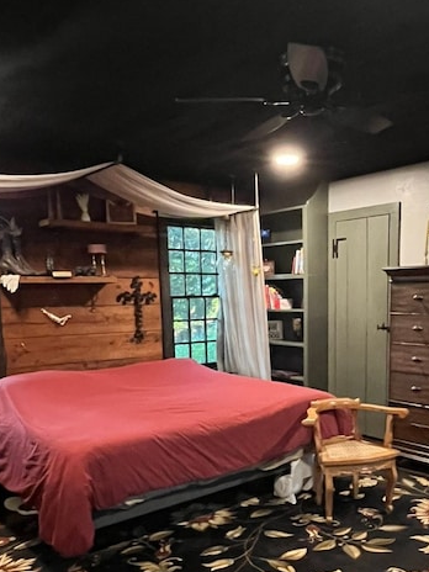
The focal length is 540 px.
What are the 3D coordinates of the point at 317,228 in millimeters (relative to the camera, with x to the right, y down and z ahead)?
(1010, -535, 5368)

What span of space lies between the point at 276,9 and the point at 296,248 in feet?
11.5

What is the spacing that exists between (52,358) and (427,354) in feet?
9.72

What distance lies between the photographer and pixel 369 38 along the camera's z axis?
2.49 meters

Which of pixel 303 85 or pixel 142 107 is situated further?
pixel 142 107

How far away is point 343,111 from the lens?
285 centimetres

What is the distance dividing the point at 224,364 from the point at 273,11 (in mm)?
3141

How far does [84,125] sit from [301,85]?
5.14ft

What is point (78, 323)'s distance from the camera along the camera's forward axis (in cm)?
467

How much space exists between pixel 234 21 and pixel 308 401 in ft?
7.51

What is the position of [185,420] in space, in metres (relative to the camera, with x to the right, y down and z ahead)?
(-0.17, 0.82, 3.22)

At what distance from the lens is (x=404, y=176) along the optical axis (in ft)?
15.7

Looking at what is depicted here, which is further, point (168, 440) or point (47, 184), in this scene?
point (47, 184)

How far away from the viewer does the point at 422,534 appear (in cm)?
282

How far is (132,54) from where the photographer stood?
107 inches

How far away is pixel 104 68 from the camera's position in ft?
9.40

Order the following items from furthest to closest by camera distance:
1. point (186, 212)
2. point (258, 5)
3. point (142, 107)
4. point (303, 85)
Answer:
point (186, 212) → point (142, 107) → point (303, 85) → point (258, 5)

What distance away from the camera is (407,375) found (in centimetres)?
407

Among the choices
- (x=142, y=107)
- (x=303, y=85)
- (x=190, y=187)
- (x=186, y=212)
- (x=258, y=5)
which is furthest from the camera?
(x=190, y=187)

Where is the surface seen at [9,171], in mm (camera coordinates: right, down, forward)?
(-1526, -818, 4539)

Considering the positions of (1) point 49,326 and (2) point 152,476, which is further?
(1) point 49,326

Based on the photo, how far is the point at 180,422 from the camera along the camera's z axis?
3.20 metres

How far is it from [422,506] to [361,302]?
221 centimetres
